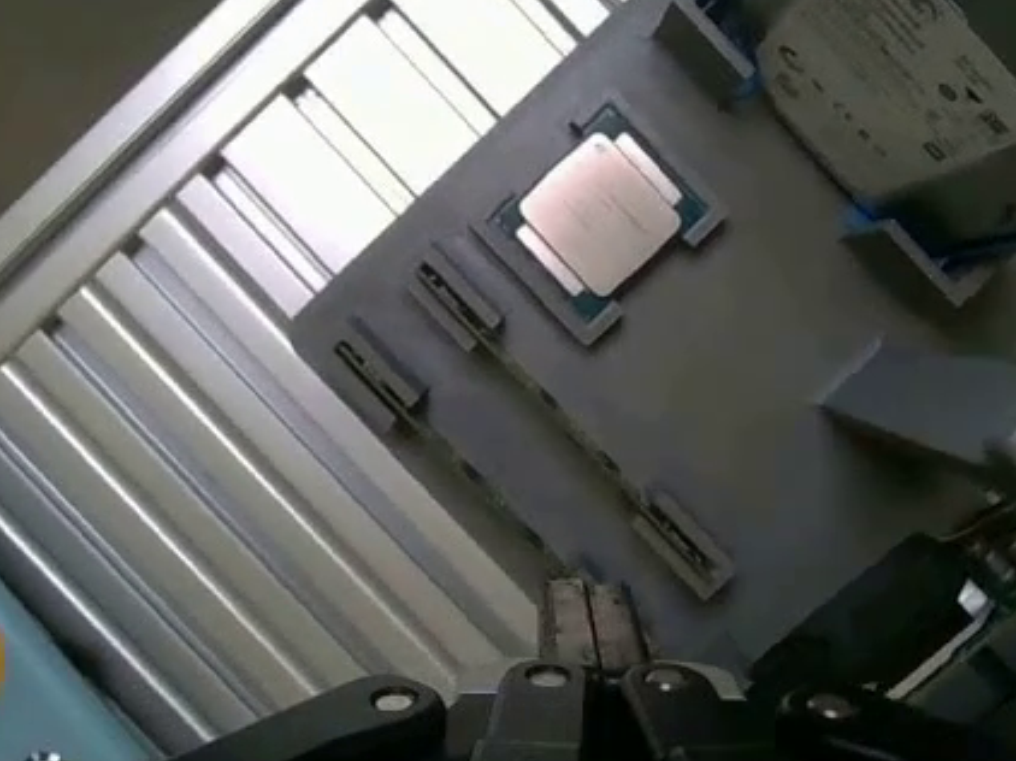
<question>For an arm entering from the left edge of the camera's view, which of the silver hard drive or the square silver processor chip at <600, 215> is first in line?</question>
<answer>The square silver processor chip</answer>
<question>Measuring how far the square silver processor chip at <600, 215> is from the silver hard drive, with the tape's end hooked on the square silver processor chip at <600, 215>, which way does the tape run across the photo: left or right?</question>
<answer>Right</answer>
